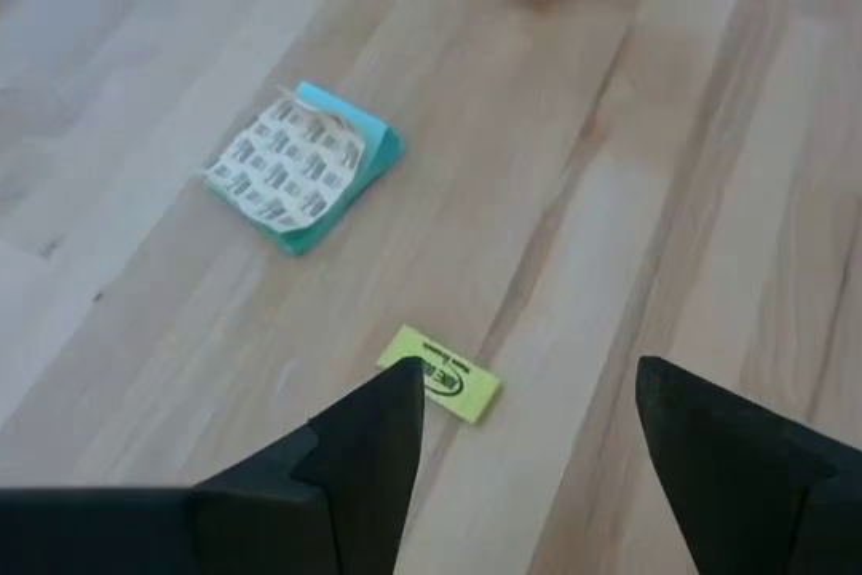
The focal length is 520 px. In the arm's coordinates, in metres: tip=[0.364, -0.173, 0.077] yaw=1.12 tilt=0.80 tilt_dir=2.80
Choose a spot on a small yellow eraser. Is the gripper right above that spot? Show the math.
Small yellow eraser: pixel (462, 385)
Going straight down, the gripper lands at: (542, 448)
Error right in the image ~ -0.029 m
Error up in the image ~ 0.024 m
Image right, in the arm's axes = (cos(yaw), sin(yaw)) = (cos(1.12), sin(1.12)) = (0.436, 0.900)
Image up, in the arm's axes = (-sin(yaw), cos(yaw)) = (-0.900, 0.436)
Move = error right * image right + error up * image up = -0.029 * (0.436, 0.900) + 0.024 * (-0.900, 0.436) = (-0.034, -0.016) m
New position = tip + move = (0.364, -0.173) + (-0.034, -0.016) = (0.330, -0.189) m
Length of the move = sqrt((-0.034)**2 + (-0.016)**2) = 0.038 m
Lined up (within 0.02 m)? 0.038 >= 0.02, so no
